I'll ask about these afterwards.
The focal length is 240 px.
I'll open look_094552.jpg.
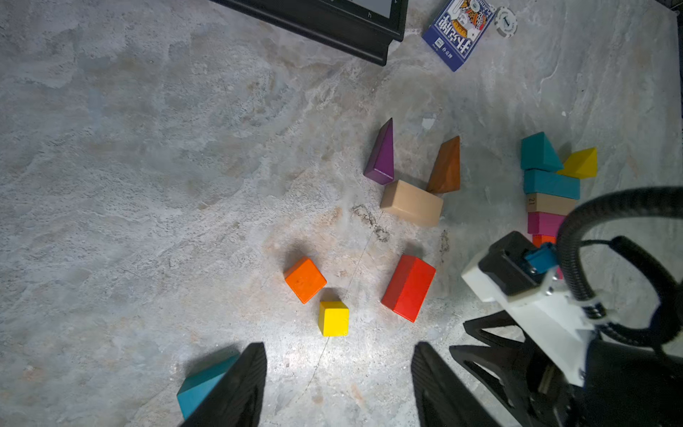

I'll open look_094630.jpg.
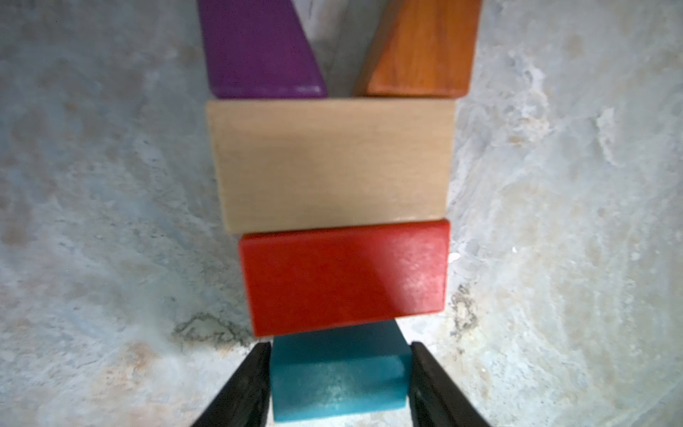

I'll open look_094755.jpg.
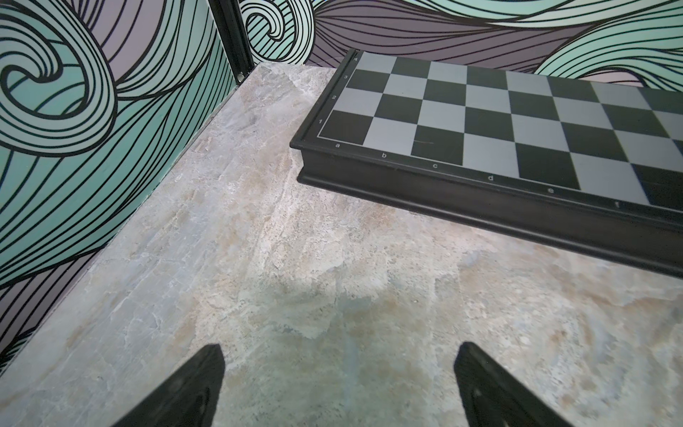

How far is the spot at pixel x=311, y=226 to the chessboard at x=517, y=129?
Around 19.6 cm.

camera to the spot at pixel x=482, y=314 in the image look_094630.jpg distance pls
Around 11.5 cm.

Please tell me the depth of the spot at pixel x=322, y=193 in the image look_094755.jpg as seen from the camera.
Around 23.0 cm.

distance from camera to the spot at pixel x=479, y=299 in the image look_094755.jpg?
Around 17.0 cm.

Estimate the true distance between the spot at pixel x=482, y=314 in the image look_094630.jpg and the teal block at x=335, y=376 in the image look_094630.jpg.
Around 8.0 cm.

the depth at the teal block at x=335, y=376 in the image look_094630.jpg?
Around 7.7 cm.

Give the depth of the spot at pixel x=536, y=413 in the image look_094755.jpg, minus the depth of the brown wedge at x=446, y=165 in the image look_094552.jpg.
-21.5 cm.

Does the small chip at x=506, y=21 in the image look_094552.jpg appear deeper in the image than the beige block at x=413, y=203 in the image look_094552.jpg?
Yes.

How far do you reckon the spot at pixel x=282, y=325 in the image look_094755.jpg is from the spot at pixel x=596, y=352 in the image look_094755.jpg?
Around 20.1 cm.

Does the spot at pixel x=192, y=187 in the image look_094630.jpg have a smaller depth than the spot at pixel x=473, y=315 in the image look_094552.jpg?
Yes.

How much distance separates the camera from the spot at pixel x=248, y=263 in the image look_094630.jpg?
Around 6.4 cm.

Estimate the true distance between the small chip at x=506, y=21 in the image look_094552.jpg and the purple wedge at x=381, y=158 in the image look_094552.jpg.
Around 29.1 cm.

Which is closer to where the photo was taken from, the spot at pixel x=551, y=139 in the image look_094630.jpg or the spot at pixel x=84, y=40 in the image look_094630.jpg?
The spot at pixel x=84, y=40 in the image look_094630.jpg.

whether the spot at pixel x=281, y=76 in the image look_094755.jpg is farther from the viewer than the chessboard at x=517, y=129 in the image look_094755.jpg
Yes.

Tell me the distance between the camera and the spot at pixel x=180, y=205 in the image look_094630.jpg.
Around 8.5 cm.

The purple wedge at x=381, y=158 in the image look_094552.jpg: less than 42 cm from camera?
Yes.

